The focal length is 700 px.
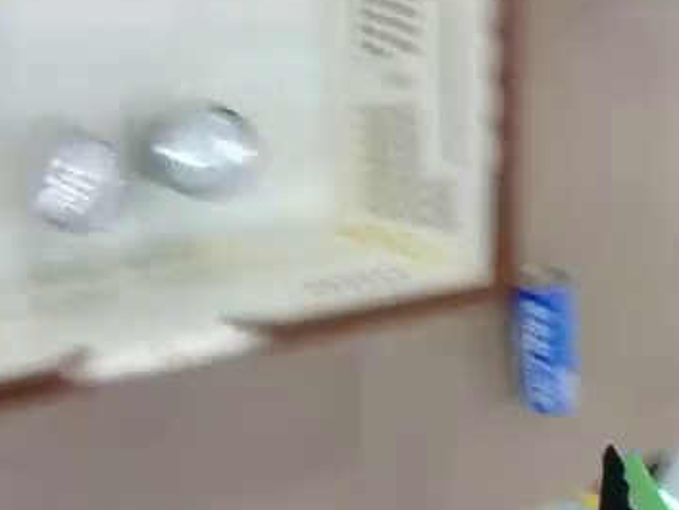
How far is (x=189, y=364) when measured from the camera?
0.517 m

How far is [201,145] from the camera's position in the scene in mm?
364

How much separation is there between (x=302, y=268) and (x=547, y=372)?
0.297 meters

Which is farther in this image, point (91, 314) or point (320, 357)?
point (320, 357)

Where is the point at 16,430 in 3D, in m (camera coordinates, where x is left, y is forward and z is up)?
(0.239, 0.465, -0.125)

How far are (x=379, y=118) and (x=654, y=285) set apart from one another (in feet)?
1.440

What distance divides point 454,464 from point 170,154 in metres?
0.438

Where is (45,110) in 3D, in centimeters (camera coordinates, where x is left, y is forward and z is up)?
(20.0, 44.1, 10.0)

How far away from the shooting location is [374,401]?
23.49 inches

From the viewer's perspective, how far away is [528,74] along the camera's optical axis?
0.605 m

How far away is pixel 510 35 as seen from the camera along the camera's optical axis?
350 mm

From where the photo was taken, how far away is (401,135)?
1.484 ft

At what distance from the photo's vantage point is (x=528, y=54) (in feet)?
1.974

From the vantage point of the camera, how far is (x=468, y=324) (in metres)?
0.627

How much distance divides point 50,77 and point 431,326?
1.227ft

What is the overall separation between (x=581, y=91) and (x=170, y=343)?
1.621 ft

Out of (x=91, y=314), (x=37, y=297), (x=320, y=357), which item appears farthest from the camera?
(x=320, y=357)

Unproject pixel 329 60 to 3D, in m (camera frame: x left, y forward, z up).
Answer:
(0.008, 0.520, 0.149)

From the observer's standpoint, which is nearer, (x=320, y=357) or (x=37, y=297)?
(x=37, y=297)

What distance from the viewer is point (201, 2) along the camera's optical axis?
47.2 centimetres

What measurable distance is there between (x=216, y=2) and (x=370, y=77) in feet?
0.407

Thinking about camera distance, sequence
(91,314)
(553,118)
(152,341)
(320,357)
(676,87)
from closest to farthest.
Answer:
1. (152,341)
2. (91,314)
3. (320,357)
4. (553,118)
5. (676,87)

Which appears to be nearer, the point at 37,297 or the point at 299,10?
the point at 37,297
